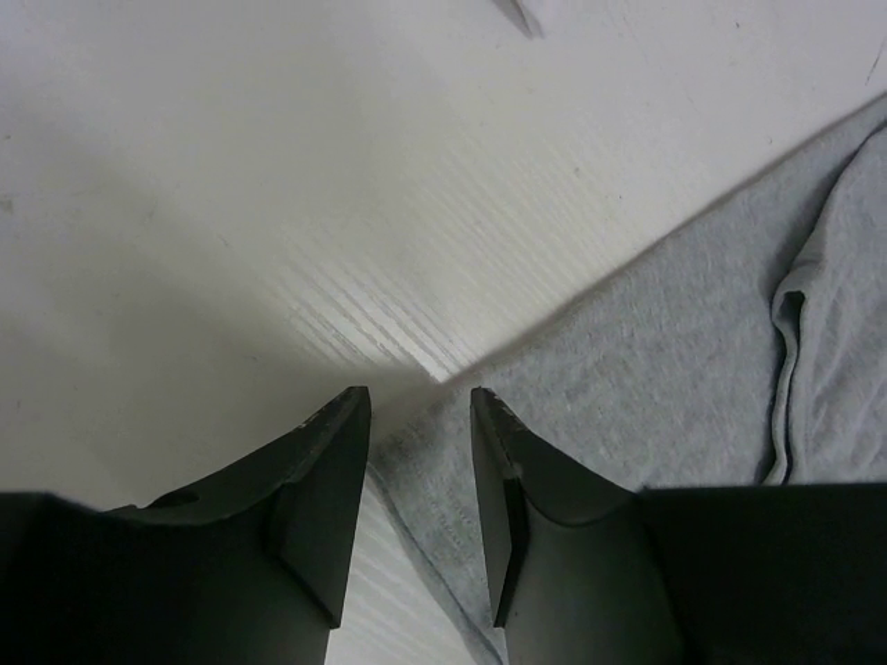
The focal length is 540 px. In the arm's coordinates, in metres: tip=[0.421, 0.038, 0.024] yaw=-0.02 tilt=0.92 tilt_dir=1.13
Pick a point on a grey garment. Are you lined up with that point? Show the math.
Grey garment: pixel (667, 381)
Going straight down, the gripper lands at: (398, 394)
Offset right in the image ≈ 0.113 m
Offset up in the image ≈ -0.004 m
Image right, in the arm's axes = (cos(yaw), sin(yaw)) = (cos(-0.02), sin(-0.02)) = (1.000, -0.020)
Image up, in the arm's axes = (-sin(yaw), cos(yaw)) = (0.020, 1.000)
Move = offset right × image right + offset up × image up = 0.113 × (1.000, -0.020) + (-0.004) × (0.020, 1.000) = (0.113, -0.006) m
Target = tip + move = (0.421, 0.038) + (0.113, -0.006) = (0.534, 0.032) m
Length of the move = √(0.113² + (-0.006)²) = 0.113 m
Lined up (within 0.02 m)? 0.113 ≥ 0.02, so no
